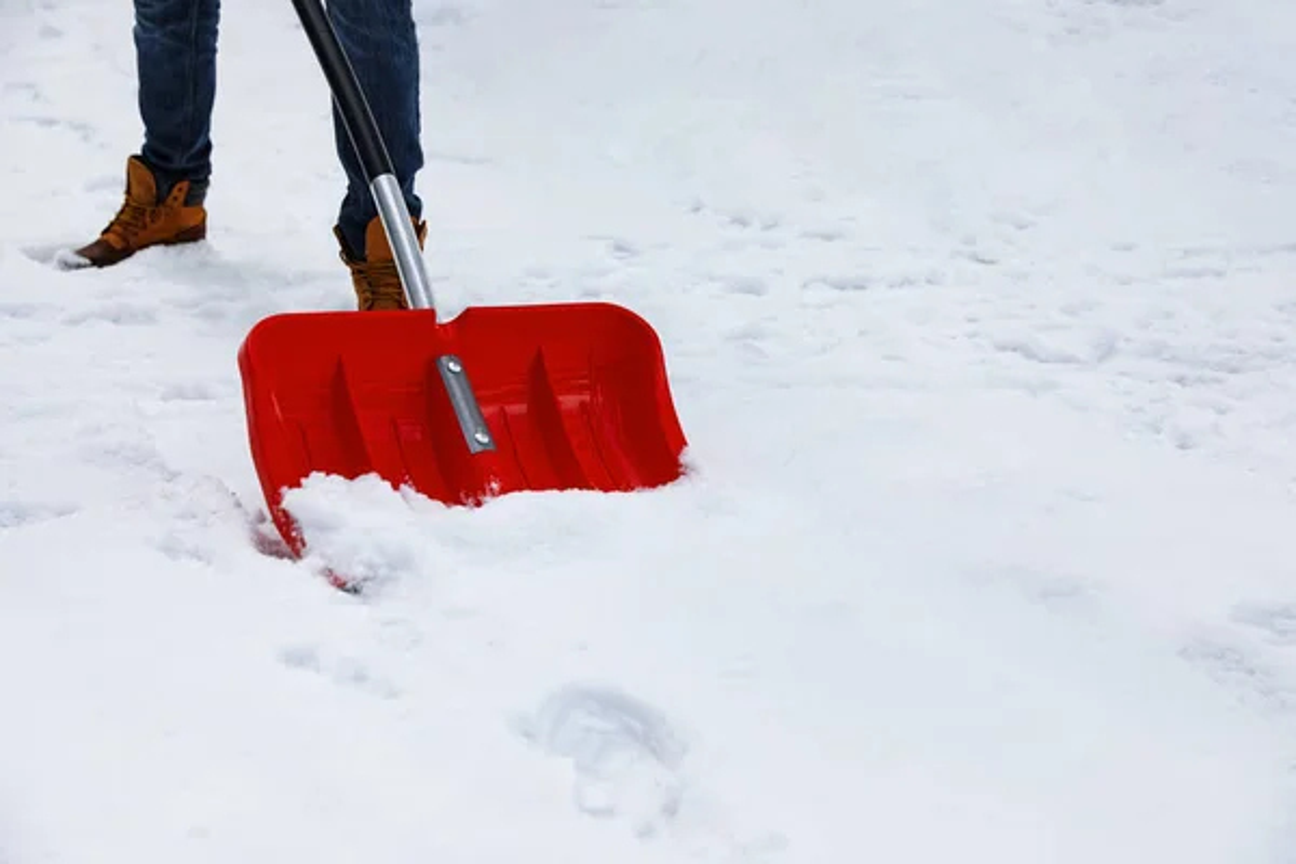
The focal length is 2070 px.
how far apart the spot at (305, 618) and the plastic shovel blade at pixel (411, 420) 0.41 m
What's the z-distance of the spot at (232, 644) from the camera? 2.18 m
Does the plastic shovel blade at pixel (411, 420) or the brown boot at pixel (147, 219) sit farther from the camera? The brown boot
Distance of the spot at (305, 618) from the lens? 2.23 m
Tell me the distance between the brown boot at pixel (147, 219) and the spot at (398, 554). 1.25 m
